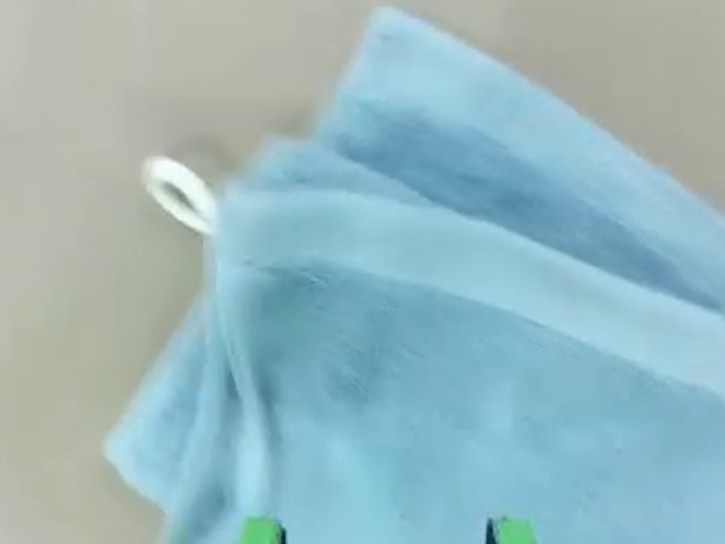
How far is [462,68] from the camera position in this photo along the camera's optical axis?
21.9 centimetres

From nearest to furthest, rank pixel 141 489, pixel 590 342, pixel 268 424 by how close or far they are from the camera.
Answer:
pixel 590 342 < pixel 268 424 < pixel 141 489

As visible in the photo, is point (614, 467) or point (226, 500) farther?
point (226, 500)

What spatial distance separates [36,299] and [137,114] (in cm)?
7.1

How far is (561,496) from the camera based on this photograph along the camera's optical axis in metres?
0.215

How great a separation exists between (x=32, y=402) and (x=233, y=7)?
14.7 centimetres

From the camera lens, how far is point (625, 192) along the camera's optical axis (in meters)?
0.214

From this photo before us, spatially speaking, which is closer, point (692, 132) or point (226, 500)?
point (692, 132)

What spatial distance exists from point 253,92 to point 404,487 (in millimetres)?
122

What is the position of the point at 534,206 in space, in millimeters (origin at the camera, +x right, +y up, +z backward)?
(47, 18, -218)

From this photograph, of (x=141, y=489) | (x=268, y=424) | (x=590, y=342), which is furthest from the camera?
(x=141, y=489)

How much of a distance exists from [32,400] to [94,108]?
0.101 m

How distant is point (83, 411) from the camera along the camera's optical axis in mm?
255

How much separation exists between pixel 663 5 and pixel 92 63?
0.560ft

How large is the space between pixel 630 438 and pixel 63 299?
0.589 ft

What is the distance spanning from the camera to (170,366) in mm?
243

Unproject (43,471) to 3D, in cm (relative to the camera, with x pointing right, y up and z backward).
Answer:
(-11.3, -6.8, -26.2)

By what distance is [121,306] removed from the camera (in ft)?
0.812

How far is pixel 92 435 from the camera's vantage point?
256 mm

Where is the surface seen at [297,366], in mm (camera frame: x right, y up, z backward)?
(-17, -25, -211)

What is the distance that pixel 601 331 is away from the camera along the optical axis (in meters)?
0.197

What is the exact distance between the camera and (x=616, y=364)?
20.0 cm

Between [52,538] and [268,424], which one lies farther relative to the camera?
[52,538]
